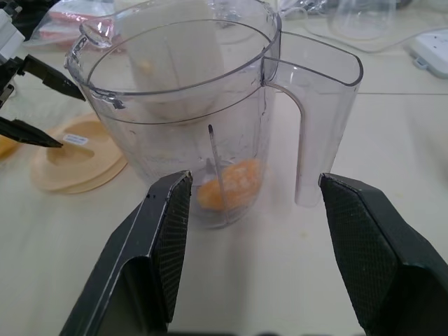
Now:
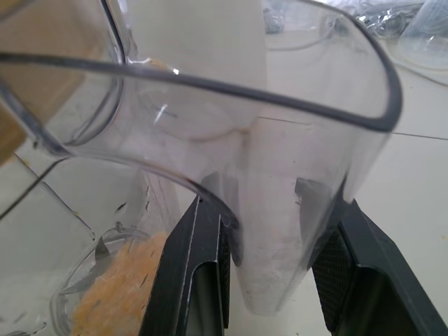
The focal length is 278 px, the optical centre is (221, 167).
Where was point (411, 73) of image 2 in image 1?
[342, 44]
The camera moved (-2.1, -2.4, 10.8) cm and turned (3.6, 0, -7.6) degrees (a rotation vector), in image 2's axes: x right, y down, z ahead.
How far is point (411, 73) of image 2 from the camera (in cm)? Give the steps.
In image 1: (342, 44)
Lens distortion: small
Without the rotation = (342, 44) rotated by (-3.6, 0, 7.6) degrees = (353, 81)
Parallax in x = 353 − 411 = -58 px
Pixels from centre = 353 − 221 = 132 px
Depth = (focal length × move right − pixels from centre × move ahead) ÷ parallax = (278 × (-2.1) − 132 × 10.8) ÷ (-58) = (-583.8 − 1425.6) ÷ (-58) = -2009.4 ÷ (-58) = 34.6 cm
